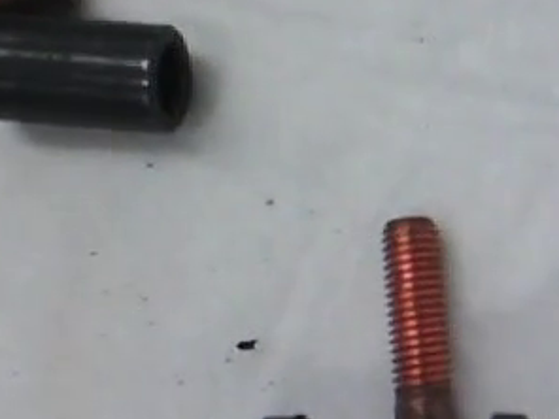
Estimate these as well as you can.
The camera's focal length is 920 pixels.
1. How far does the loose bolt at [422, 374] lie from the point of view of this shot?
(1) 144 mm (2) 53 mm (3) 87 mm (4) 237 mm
1
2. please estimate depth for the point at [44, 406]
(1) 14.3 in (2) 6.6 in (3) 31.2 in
2
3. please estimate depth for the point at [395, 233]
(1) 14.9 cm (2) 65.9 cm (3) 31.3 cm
1
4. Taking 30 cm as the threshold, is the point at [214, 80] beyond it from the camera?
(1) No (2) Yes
1
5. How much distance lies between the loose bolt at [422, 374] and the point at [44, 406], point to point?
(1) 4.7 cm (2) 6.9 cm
2
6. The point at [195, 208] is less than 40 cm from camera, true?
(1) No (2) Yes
2
